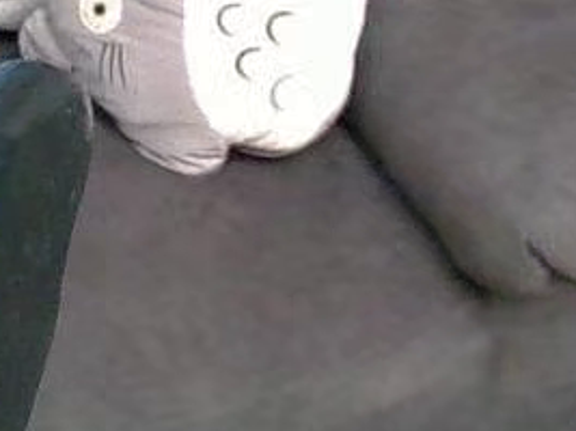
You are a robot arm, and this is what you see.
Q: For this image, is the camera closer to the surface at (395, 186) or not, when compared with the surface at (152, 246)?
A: No.
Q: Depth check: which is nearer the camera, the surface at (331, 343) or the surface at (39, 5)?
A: Looks like the surface at (331, 343).
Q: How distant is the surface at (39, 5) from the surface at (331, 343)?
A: Straight line: 40.2 cm.
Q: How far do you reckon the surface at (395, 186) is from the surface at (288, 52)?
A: The distance is about 15.6 cm.
